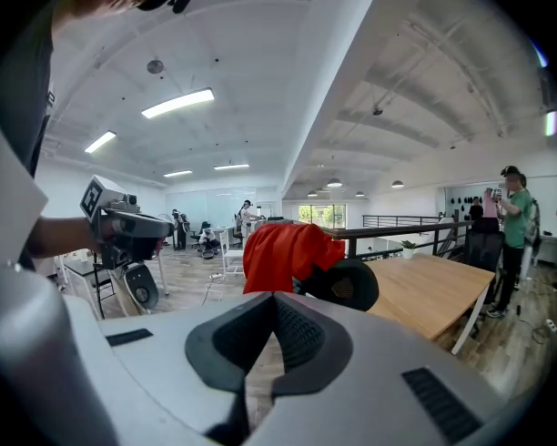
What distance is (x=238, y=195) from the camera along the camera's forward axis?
19.161 feet

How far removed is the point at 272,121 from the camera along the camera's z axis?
342.7 cm

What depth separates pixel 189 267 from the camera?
3.028 m

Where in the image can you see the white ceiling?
[259,48]

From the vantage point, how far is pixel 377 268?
0.888 meters

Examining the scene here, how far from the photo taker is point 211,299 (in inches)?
70.70

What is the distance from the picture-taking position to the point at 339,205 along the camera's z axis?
21.505 feet

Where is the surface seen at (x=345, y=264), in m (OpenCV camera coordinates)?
(0.121, 0.074, 0.230)

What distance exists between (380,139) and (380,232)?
15.751 ft

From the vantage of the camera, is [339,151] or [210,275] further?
[339,151]

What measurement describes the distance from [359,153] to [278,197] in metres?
3.914

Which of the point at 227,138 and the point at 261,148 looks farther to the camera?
the point at 261,148

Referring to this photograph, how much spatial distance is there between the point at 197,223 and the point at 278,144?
4648mm

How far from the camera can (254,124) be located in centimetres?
350.0

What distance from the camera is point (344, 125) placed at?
3.356 m

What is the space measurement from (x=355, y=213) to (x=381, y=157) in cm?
300.3

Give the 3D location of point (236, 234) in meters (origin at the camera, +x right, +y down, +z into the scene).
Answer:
(-1.613, 0.433, 5.114)

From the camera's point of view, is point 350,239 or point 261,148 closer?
point 350,239
